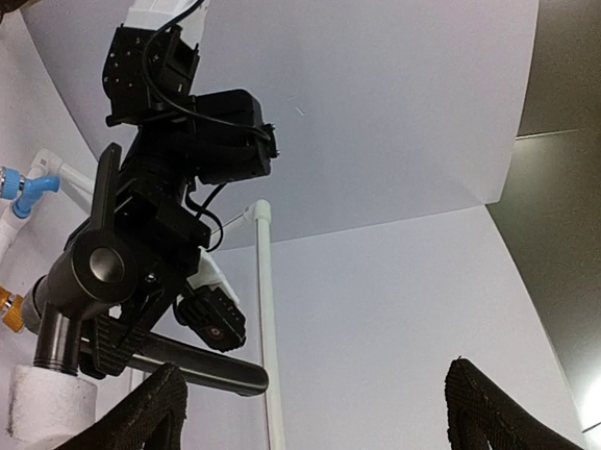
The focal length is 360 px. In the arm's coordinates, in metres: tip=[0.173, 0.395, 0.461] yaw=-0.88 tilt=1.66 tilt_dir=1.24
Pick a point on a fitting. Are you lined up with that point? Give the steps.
Fitting: pixel (13, 303)
Where the gripper would land if lowered vertically: (64, 393)
Gap right in the picture ~ -0.020 m
Gap up in the picture ~ 0.178 m
Picture right, in the arm's axes = (cos(yaw), sin(yaw)) = (cos(-0.88), sin(-0.88)) = (0.637, -0.771)
Picture up, in the arm's axes = (-sin(yaw), cos(yaw)) = (0.771, 0.637)
Move = gap right * picture right + gap up * picture up = -0.020 * (0.637, -0.771) + 0.178 * (0.771, 0.637) = (0.124, 0.129) m
Goal = tip + move = (0.173, 0.395) + (0.124, 0.129) = (0.297, 0.524) m
Distance to move = sqrt(0.124**2 + 0.129**2) = 0.179 m
Lined up (within 0.02 m)? 0.179 >= 0.02, so no
